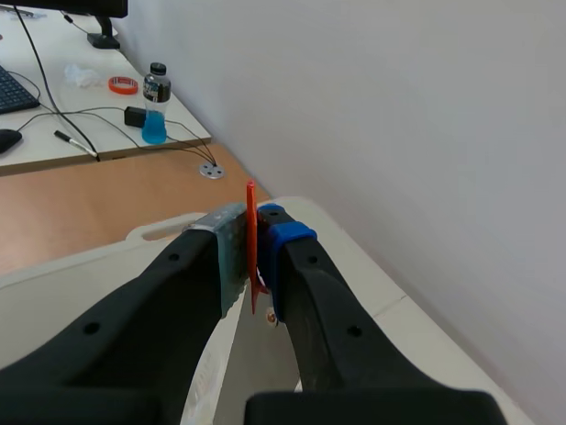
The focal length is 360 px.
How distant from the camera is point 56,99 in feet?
3.453

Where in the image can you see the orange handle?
(250, 206)

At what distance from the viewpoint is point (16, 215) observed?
0.743m

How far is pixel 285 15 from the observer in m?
0.792

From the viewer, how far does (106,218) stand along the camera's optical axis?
802 mm

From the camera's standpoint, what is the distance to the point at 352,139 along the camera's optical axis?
0.747m

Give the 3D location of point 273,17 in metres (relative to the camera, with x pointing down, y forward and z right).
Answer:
(-0.451, 0.822, -0.021)

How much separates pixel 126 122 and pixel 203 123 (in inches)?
9.61

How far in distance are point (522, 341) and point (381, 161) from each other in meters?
0.398

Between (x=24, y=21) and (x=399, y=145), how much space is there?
1.508m

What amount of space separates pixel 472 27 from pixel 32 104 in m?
1.086

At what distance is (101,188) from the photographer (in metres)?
0.863

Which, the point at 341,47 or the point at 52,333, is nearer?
the point at 52,333

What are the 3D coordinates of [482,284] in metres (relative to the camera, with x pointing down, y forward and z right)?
(0.124, 0.614, 0.347)

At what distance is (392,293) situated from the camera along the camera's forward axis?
22.47 inches

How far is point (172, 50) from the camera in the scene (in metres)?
1.223

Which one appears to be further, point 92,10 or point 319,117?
point 92,10

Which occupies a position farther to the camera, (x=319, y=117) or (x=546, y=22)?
(x=319, y=117)
